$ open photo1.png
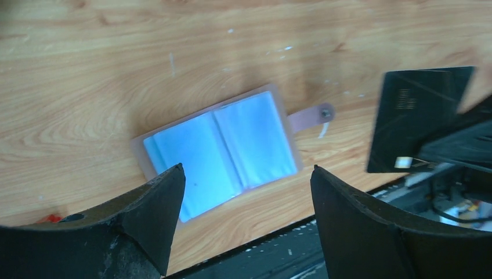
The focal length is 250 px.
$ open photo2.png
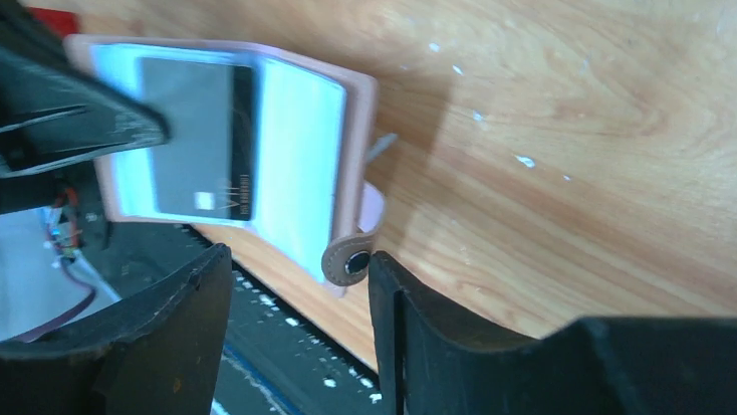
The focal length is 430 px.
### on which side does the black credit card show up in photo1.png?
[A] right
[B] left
A

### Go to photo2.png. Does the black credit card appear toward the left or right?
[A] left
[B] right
A

